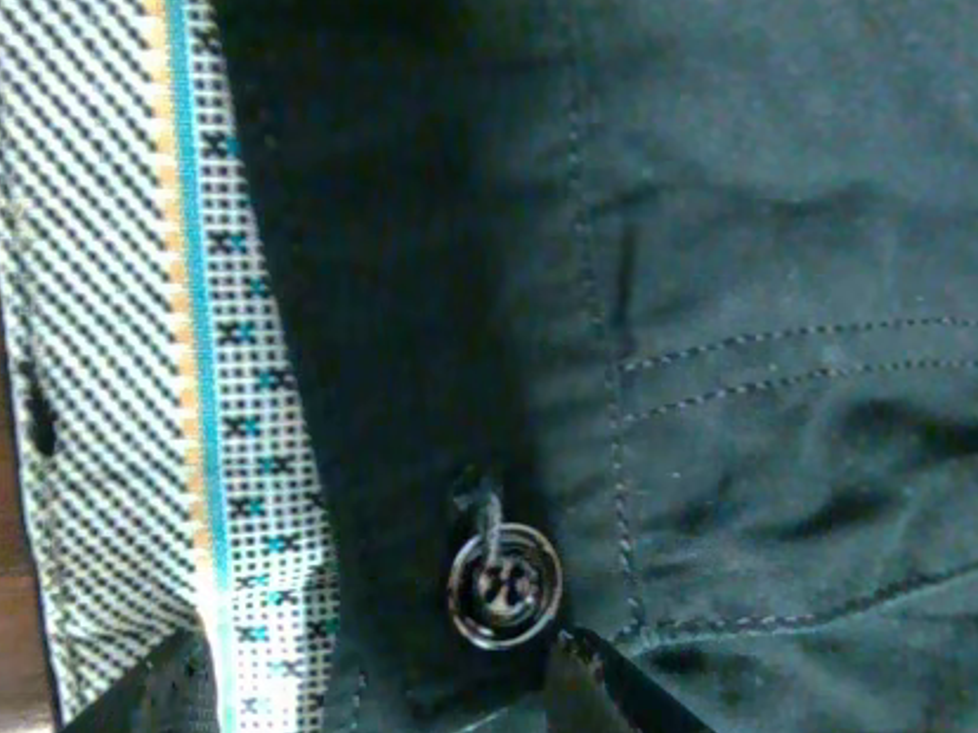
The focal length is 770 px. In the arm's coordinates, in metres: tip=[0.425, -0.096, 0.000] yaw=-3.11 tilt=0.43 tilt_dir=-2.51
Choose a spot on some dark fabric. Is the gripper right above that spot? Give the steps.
Dark fabric: at (695, 218)
Where the gripper would land: (362, 646)
Error right in the image ≈ 0.051 m
Error up in the image ≈ 0.055 m
Image right, in the arm's axes = (cos(yaw), sin(yaw)) = (cos(-3.11), sin(-3.11)) = (-1.000, -0.032)
Image up, in the arm's axes = (-sin(yaw), cos(yaw)) = (0.032, -1.000)
Move = error right * image right + error up * image up = 0.051 * (-1.000, -0.032) + 0.055 * (0.032, -1.000) = (-0.049, -0.057) m
New position = tip + move = (0.425, -0.096) + (-0.049, -0.057) = (0.376, -0.153) m
Length of the move = sqrt((-0.049)^2 + (-0.057)^2) = 0.075 m
Lined up (within 0.02 m)? 0.075 >= 0.02, so no
